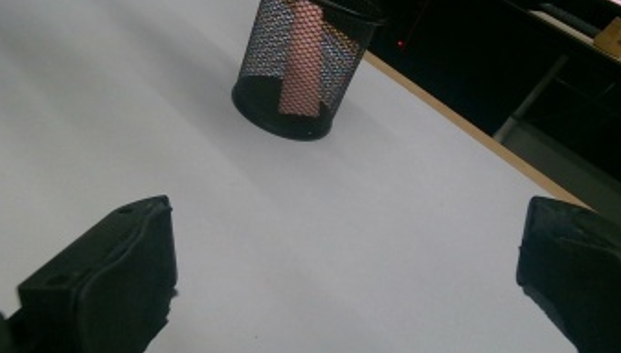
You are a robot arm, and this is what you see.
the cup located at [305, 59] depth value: 26.1 cm
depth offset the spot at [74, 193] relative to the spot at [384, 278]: -3.4 cm
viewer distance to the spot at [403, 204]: 28.7 cm
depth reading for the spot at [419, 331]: 20.2 cm
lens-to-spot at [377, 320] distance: 19.8 cm
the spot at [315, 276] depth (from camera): 20.5 cm
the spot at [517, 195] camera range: 37.0 cm
